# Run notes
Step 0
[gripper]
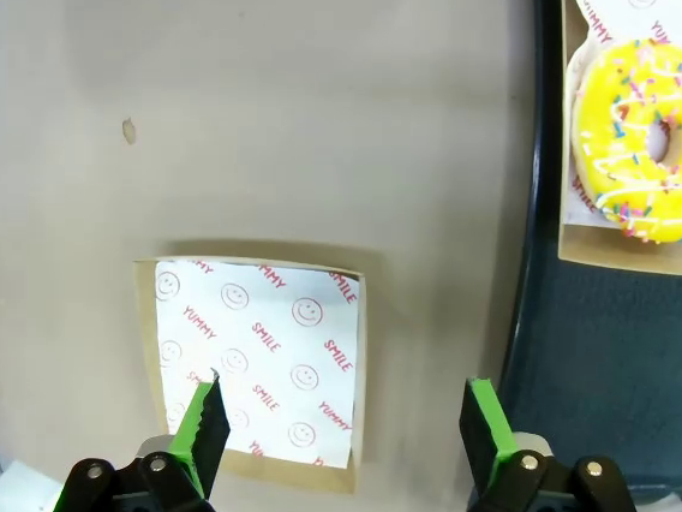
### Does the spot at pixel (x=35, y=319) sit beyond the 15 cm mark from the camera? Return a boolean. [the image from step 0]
True

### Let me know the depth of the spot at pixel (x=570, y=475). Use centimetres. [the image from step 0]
8.3 cm

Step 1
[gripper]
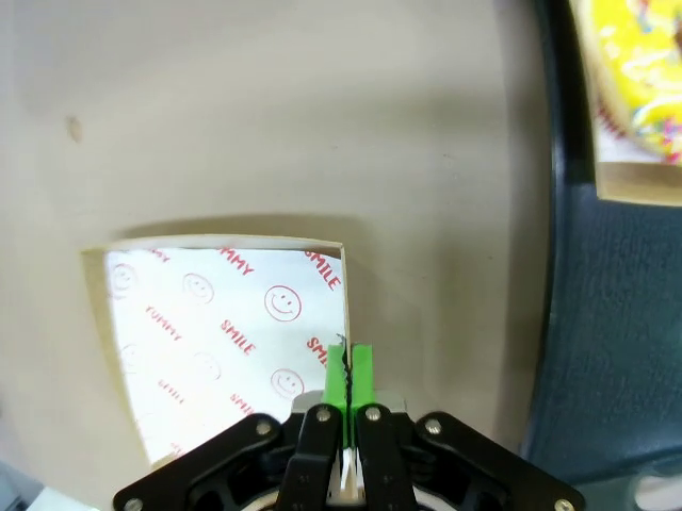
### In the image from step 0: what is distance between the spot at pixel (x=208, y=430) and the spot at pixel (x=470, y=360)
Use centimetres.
16.1 cm

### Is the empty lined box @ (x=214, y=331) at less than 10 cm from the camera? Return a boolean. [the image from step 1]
False

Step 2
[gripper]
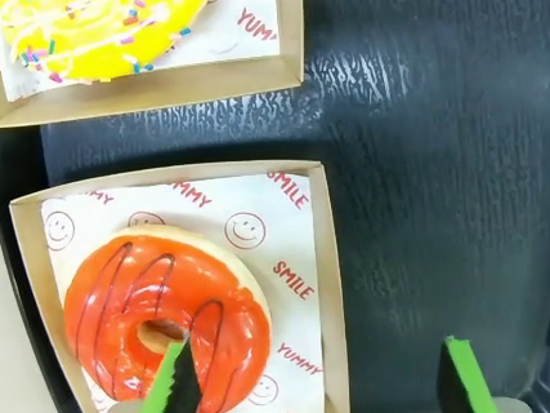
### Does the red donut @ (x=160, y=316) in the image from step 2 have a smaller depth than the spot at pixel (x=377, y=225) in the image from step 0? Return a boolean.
True

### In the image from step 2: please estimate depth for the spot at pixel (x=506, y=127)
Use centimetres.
18.5 cm

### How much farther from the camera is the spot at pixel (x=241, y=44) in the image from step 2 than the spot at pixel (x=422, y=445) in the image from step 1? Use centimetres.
8.6 cm

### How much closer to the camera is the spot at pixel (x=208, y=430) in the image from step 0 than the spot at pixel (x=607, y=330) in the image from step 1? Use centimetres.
3.3 cm

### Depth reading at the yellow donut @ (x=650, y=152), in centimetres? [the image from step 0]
16.3 cm

